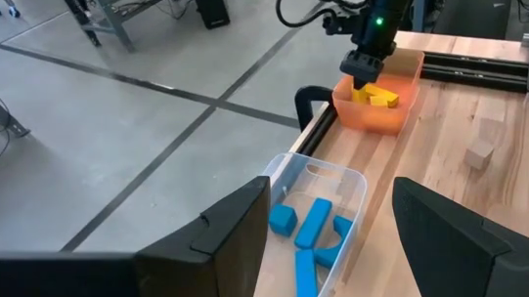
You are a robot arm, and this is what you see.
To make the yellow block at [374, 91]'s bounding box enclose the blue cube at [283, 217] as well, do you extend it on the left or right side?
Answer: left
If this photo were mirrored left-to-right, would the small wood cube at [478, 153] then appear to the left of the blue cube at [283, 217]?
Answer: yes
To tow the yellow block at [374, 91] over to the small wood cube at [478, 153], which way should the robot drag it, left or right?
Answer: right
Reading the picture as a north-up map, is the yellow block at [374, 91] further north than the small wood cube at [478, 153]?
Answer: yes
